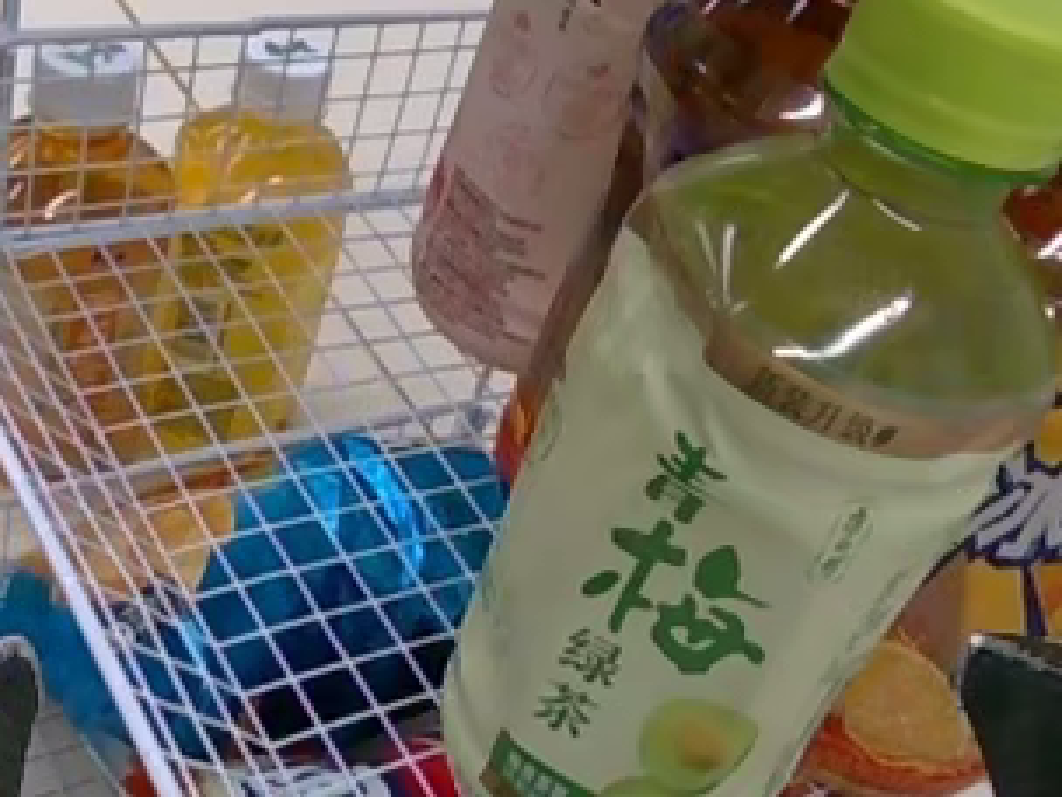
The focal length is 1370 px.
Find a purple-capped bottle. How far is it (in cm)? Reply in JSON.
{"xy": [742, 40], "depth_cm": 24.0}
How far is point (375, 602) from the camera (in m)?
0.337
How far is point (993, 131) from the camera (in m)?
0.166
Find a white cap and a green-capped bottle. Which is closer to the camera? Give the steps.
White cap: at (284, 71), depth ≈ 39.9 cm
Green-capped bottle: at (812, 354), depth ≈ 17.5 cm
Comparison: 17.5 < 39.9
Closer to the camera: green-capped bottle
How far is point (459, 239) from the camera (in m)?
0.340
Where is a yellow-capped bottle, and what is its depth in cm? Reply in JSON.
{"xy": [239, 333], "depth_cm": 41.9}
